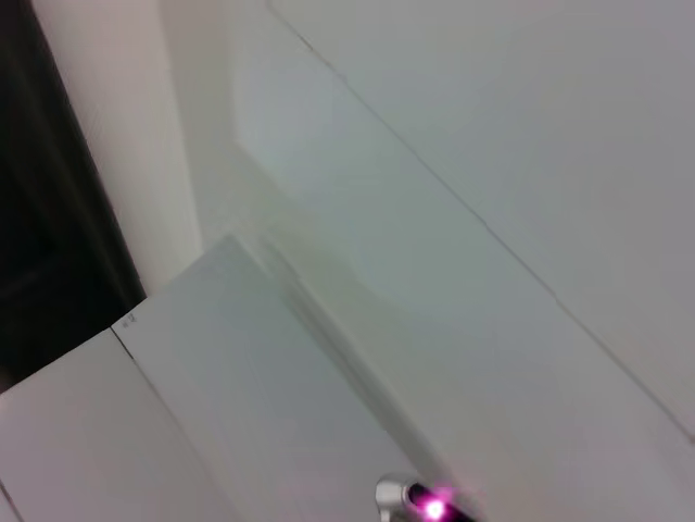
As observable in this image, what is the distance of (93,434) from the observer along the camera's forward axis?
1342 mm

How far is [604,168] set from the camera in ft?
1.72

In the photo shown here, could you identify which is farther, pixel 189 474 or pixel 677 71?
pixel 189 474

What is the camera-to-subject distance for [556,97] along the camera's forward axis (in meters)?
0.52

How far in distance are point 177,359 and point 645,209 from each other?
1.09 m

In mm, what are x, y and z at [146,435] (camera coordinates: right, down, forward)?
(-421, 348, 1336)

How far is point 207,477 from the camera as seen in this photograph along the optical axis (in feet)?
4.25

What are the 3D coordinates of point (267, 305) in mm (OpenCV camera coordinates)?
(-190, 91, 1424)

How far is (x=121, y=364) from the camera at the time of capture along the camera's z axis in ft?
4.60

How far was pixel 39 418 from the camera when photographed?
1358 millimetres

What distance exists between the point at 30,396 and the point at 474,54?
3.976 ft

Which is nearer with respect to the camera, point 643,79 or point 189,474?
point 643,79

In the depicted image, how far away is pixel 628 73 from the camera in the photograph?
45.8 cm

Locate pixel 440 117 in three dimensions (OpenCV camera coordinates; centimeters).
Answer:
(8.4, -14.3, 65.1)

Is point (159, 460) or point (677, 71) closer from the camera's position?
point (677, 71)

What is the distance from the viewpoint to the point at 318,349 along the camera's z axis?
4.527 feet

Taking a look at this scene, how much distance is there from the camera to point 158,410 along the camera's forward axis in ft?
4.45

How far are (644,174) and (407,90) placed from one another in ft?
0.84

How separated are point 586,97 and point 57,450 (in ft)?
4.06

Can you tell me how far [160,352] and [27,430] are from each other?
295mm

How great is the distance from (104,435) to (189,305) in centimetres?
31.0
